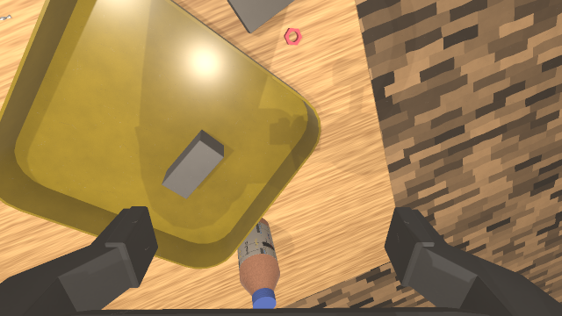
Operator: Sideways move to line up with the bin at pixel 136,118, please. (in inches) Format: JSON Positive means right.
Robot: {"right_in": -7.1}
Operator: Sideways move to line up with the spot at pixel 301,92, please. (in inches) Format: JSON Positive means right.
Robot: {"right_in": 1.5}
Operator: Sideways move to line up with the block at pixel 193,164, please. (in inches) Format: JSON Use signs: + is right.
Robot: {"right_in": -4.2}
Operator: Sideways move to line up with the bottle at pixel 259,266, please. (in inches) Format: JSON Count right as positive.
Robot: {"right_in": -0.9}
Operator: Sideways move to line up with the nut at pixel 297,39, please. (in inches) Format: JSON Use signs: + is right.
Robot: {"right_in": 1.2}
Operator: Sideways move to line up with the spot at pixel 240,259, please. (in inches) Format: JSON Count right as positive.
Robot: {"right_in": -2.0}
